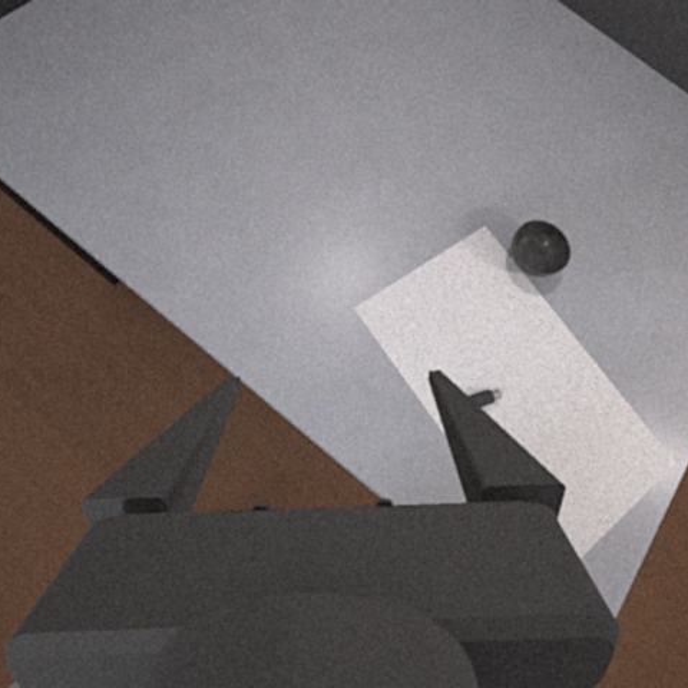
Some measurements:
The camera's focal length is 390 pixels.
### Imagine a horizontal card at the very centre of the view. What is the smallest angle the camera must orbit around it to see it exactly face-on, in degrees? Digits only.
16

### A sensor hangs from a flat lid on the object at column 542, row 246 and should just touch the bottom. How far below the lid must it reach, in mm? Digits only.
31

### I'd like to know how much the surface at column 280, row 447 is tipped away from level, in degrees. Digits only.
0

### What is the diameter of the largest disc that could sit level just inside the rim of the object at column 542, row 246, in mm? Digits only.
79

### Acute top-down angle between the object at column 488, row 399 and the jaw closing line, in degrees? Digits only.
16

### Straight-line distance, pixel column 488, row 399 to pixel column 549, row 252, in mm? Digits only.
241

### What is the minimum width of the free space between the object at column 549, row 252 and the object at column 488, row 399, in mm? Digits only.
164

